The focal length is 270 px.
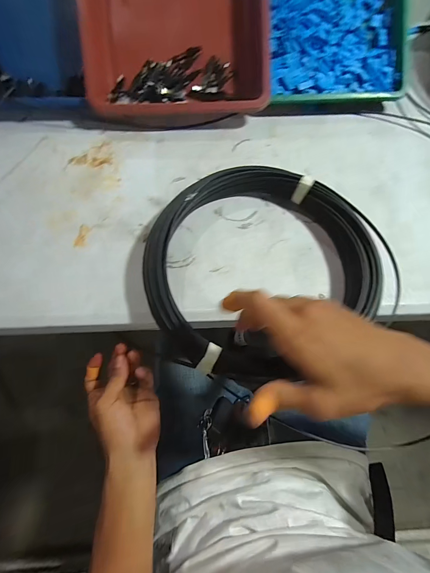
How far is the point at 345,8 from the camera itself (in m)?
0.43

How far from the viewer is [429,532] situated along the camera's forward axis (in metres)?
0.83

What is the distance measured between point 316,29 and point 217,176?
31.8cm

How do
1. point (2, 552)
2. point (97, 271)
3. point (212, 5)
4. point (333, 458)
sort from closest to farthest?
point (97, 271)
point (333, 458)
point (212, 5)
point (2, 552)

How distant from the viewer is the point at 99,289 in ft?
1.08

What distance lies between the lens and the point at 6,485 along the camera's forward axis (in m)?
0.92

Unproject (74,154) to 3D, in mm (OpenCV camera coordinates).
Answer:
(-210, -196, 402)

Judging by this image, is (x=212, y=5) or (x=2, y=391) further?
(x=2, y=391)

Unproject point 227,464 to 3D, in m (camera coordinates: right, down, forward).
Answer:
(0.018, 0.250, 0.377)

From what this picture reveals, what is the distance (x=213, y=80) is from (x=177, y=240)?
0.28 m

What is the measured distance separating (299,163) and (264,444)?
42.0 centimetres

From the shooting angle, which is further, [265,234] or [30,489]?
[30,489]

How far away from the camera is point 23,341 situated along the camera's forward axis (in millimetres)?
1010

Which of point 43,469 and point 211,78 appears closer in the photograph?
point 211,78

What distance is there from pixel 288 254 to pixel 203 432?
291 millimetres

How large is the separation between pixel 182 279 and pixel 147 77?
1.092 feet

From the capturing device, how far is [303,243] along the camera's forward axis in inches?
14.34

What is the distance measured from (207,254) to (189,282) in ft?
0.16

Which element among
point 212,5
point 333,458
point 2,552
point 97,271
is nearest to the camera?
point 97,271

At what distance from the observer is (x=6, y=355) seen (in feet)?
3.27

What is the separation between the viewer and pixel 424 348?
0.21 m

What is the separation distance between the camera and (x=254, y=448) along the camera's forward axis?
38.4cm

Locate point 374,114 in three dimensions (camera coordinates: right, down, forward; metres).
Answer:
(0.265, -0.285, 0.446)
